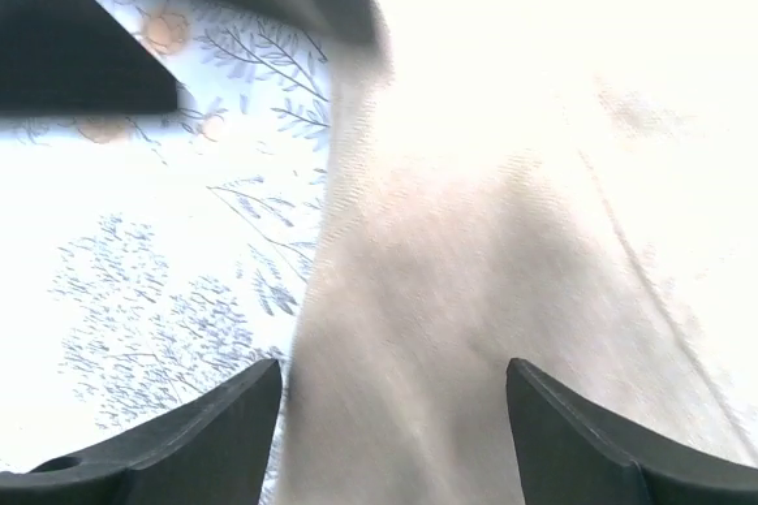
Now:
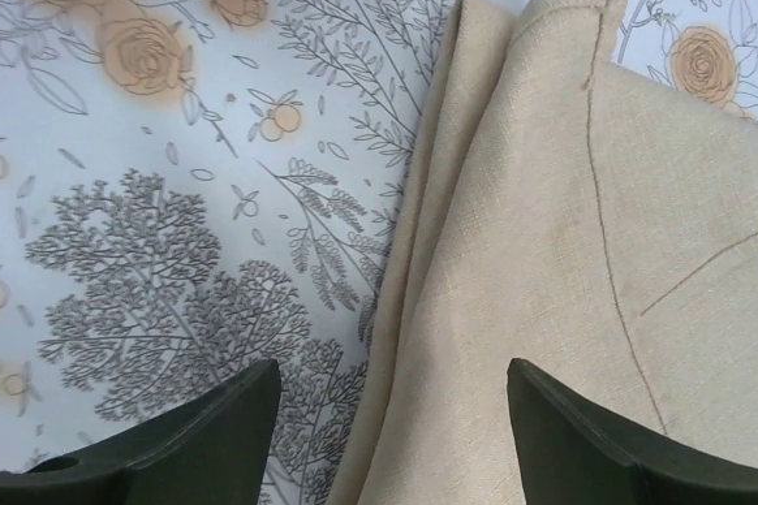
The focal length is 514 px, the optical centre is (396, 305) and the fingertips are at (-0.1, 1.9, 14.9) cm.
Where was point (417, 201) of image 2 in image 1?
[332, 187]
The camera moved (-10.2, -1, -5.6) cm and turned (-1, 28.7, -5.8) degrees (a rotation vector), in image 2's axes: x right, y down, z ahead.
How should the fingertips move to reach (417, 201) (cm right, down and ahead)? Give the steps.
In image 1: (332, 187)
Lens distortion: small
With the camera's turn undone = (332, 187) rotated by (1, -28.7, 5.8) degrees = (42, 128)
Parallax in x = 42 - 417 = -375 px
Pixels from centre = 42 - 396 = -354 px
Depth = (focal length * move right - pixels from centre * move ahead) / parallax = (514 * (-10.2) - (-354) * (-5.6)) / (-375) = (-5242.8 - 1982.4) / (-375) = -7225.2 / (-375) = 19.3 cm
Right of the camera = (x - centre x) * depth / focal length = (417 - 396) * 19.3 / 514 = 0.8 cm
Down from the camera = (y - centre y) * depth / focal length = (201 - 305) * 19.3 / 514 = -3.9 cm
Offset = (right, down, depth) - fingertips = (0.8, -3.9, 19.3) - (-0.1, 1.9, 14.9) = (0.9, -5.8, 4.4) cm
Would closing now pinch that exact spot? no
